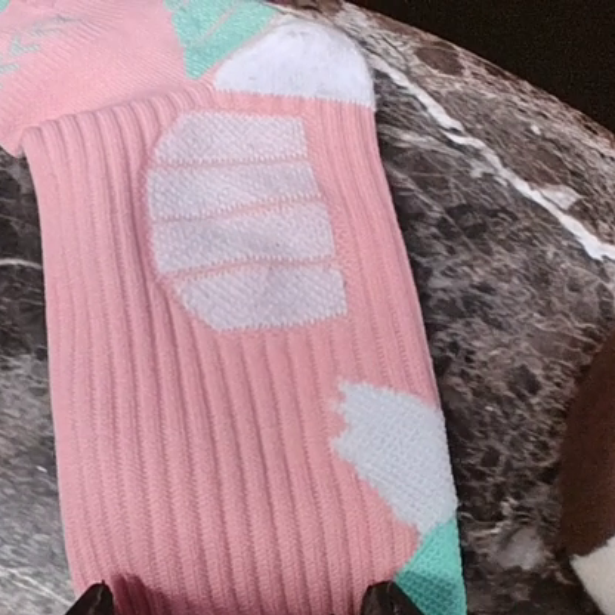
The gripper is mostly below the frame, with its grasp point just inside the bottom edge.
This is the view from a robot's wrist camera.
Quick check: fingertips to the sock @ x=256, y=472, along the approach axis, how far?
roughly 1.6cm
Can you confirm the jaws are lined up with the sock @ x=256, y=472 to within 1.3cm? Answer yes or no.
no
